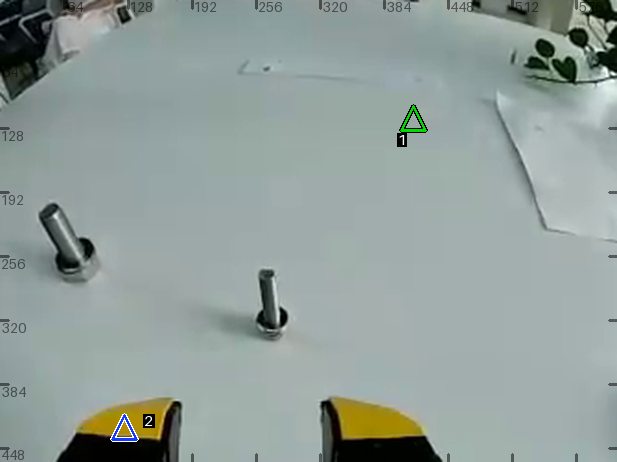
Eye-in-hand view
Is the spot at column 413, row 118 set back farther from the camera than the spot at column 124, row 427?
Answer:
yes
